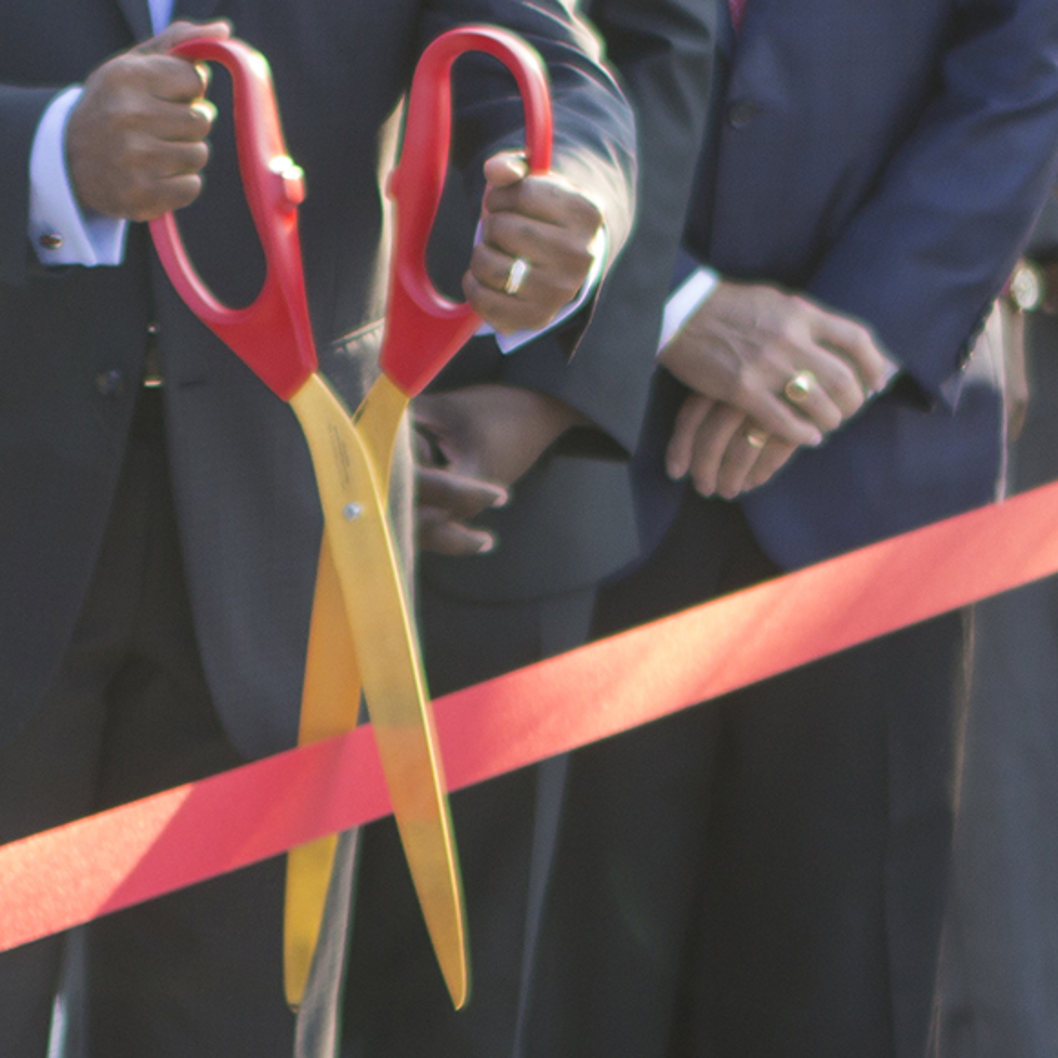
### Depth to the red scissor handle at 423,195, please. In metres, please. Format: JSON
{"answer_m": 2.033}

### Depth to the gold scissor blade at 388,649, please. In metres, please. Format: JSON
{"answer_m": 1.952}

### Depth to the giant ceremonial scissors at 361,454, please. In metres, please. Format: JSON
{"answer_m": 1.972}

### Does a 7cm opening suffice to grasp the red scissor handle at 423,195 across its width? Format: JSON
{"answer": false}

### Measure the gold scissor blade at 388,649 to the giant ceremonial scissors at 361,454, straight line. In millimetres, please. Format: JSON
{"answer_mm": 124}

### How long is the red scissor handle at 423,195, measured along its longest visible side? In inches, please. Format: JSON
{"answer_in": 9.5}

